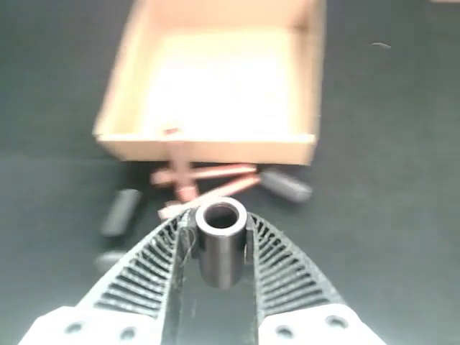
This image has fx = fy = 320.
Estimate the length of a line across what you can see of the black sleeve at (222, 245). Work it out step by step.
True span: about 4.0 cm
Edges: (221, 198), (223, 289)
Span in pixels = sqrt((223 - 221)^2 + (289 - 198)^2) = 91 px
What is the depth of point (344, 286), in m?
0.224
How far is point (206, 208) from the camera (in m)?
0.128
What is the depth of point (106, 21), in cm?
34.5
